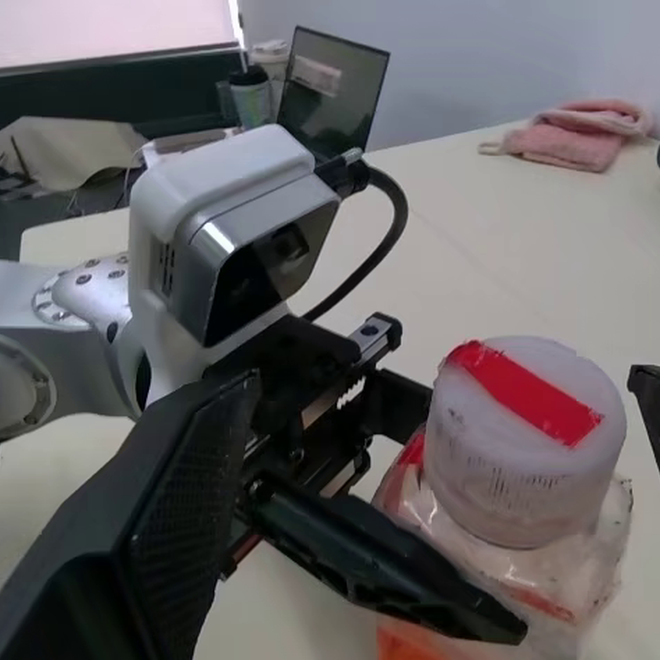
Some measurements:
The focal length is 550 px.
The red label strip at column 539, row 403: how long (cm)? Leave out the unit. 3.1
